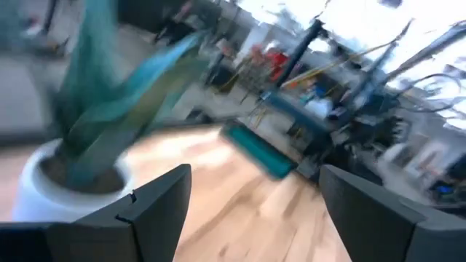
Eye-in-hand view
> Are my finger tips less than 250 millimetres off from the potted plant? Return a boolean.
True
